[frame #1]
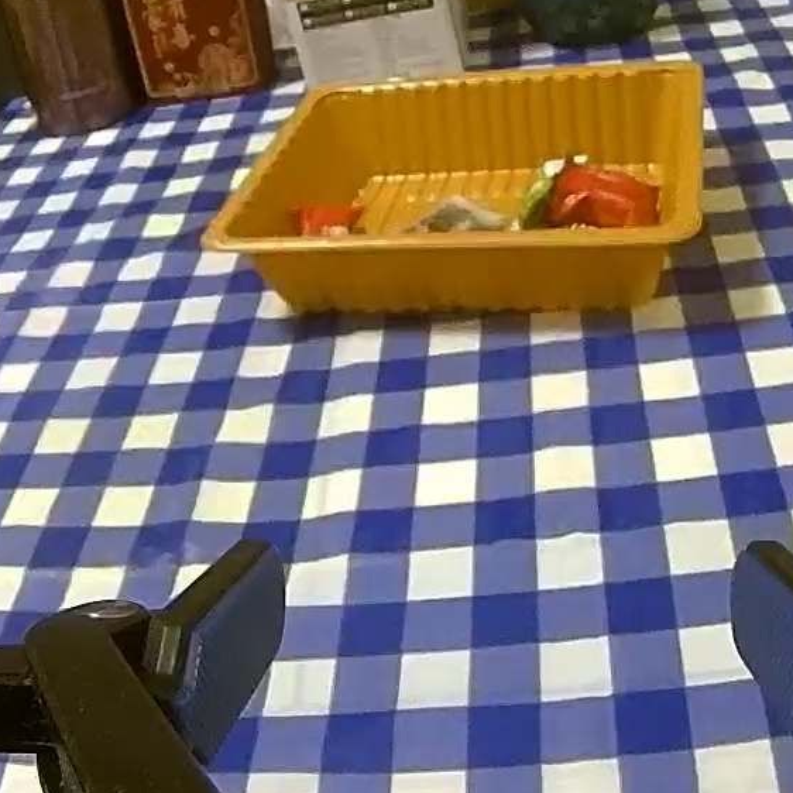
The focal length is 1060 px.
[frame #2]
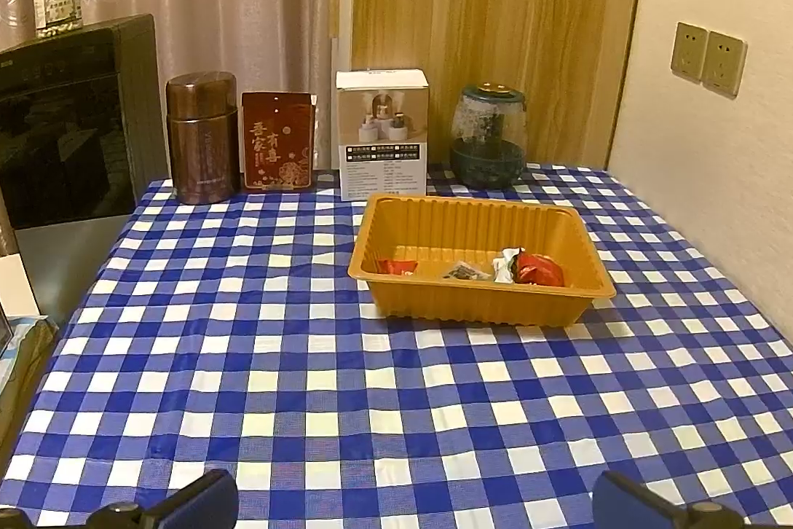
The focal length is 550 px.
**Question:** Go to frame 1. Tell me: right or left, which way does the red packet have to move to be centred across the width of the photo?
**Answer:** Left.

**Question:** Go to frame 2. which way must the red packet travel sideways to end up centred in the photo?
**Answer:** Left.

